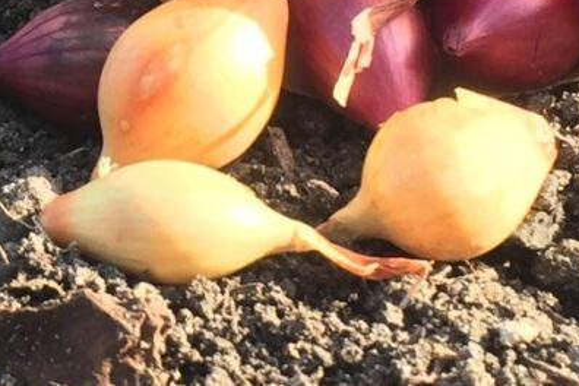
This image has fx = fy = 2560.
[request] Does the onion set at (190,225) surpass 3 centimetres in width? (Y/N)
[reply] N.
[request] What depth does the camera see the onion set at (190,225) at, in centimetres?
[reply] 31.7
